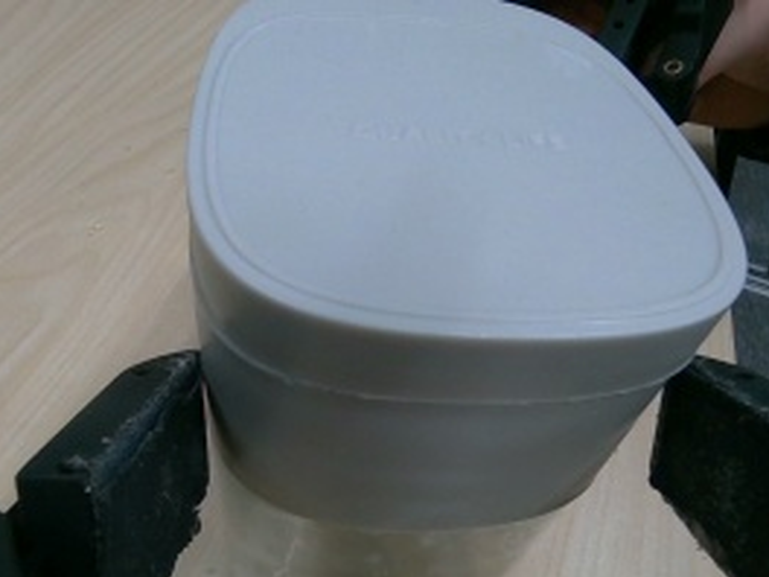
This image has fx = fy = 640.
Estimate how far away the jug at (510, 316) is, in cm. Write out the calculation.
Physical size: about 6.6 cm
Opposite edges: (196, 316), (720, 316)
Size in the image = 720 - 196 = 524 px
Distance = focal length * physical size / size in the image = 640 * 6.6 / 524 = 8.1 cm
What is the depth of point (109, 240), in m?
0.230
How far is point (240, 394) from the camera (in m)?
0.076
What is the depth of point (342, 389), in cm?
6.7
